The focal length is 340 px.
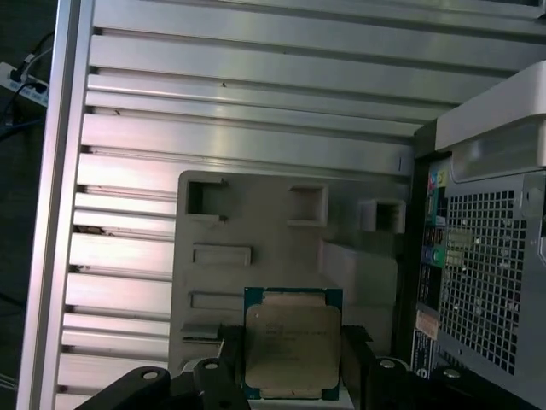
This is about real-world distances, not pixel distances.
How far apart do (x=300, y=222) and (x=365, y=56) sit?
185 mm

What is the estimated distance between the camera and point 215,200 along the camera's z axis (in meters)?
0.33

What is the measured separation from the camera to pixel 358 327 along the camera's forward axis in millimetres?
150

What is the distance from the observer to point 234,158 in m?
0.34

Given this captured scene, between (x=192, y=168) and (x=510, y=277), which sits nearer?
(x=510, y=277)

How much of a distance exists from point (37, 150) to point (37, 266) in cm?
100.6

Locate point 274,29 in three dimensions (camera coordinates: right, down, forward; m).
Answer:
(0.003, -0.181, 0.337)

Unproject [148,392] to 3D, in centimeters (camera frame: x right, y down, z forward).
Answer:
(-3.5, 5.2, 9.5)

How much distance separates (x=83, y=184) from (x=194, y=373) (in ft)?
0.95

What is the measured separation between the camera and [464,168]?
26.5 centimetres

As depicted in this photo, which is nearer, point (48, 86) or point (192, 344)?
point (192, 344)

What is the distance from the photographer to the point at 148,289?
331mm

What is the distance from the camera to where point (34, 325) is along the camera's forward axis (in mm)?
326

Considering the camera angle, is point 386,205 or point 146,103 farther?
point 146,103

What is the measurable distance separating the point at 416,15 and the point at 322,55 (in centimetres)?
10.7

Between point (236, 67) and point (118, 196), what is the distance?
6.85 inches

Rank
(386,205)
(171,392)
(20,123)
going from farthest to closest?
(20,123) > (386,205) > (171,392)

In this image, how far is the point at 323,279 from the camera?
0.33 m

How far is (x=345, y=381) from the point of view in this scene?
14.0cm

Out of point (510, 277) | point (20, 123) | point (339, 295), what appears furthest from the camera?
point (20, 123)

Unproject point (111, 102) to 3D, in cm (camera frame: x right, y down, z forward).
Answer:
(-15.9, -10.7, 33.4)

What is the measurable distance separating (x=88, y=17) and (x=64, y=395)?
374mm

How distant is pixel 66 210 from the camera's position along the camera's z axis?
0.33 m
